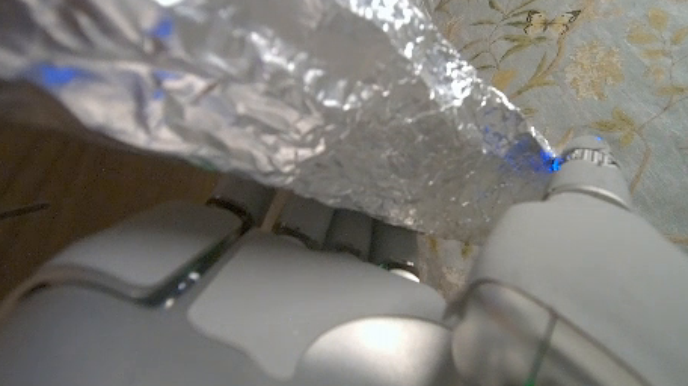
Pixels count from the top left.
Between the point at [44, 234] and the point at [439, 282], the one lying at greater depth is the point at [439, 282].
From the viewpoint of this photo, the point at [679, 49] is 39.3cm away.
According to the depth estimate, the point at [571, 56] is 47.3cm from the camera.
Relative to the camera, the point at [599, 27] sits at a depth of 46.2cm.
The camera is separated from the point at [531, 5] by 54.8cm.
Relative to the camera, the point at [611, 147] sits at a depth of 40.4cm.
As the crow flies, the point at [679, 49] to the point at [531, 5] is 23.0cm.
